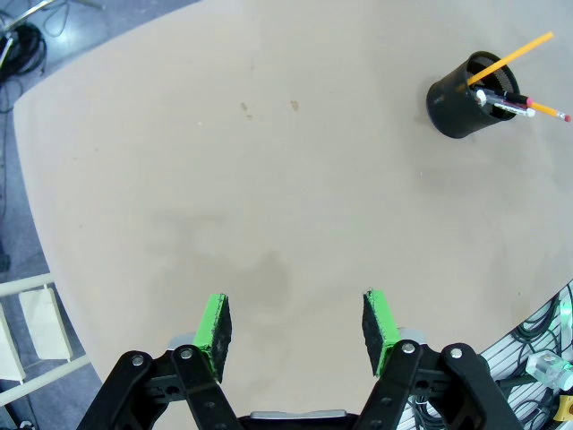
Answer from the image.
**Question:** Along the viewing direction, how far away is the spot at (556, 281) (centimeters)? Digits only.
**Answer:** 39

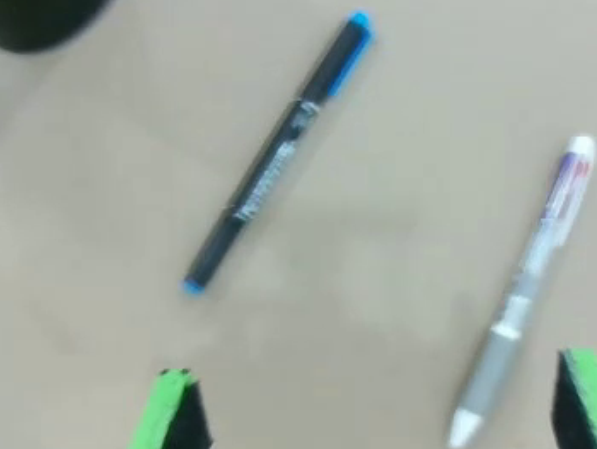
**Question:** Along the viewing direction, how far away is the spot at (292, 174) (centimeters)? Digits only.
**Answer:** 25

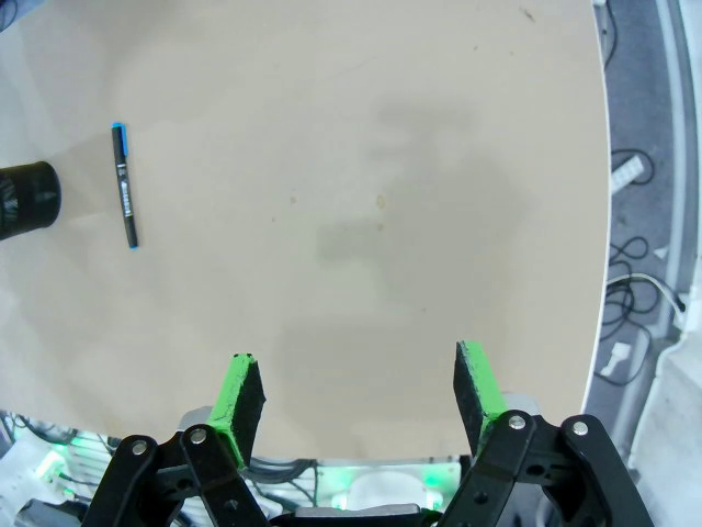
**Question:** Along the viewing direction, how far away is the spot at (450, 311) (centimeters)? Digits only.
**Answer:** 37

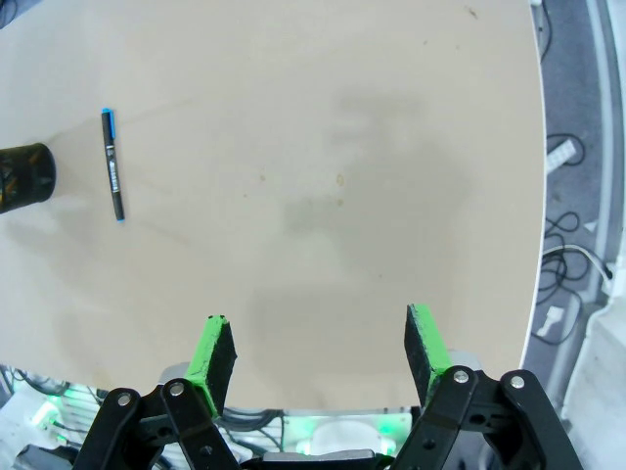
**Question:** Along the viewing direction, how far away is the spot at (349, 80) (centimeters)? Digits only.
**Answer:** 32

